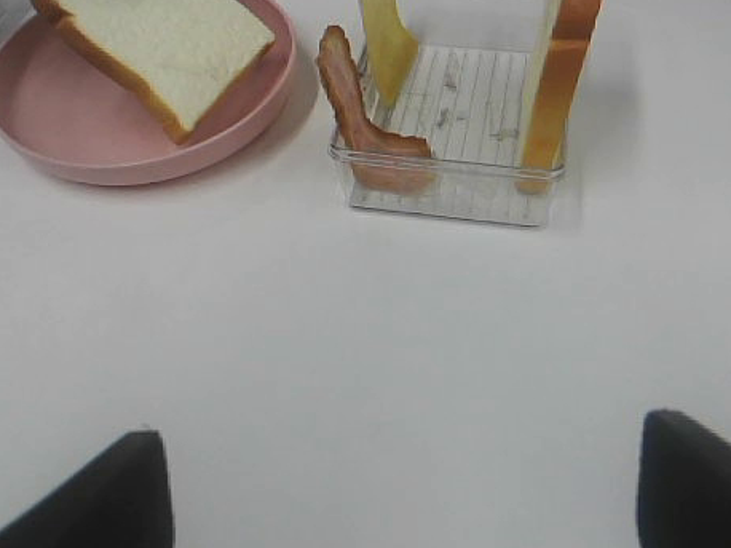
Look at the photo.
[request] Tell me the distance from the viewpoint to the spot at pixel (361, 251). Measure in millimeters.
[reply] 462 mm
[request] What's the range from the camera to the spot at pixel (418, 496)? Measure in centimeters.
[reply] 36.5 cm
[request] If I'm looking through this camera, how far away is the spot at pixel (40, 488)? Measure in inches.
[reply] 15.0 in
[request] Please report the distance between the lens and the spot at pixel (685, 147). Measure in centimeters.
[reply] 50.1 cm
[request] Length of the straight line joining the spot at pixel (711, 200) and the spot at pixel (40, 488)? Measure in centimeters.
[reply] 39.5 cm
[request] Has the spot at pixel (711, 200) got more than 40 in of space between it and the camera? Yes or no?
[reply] No
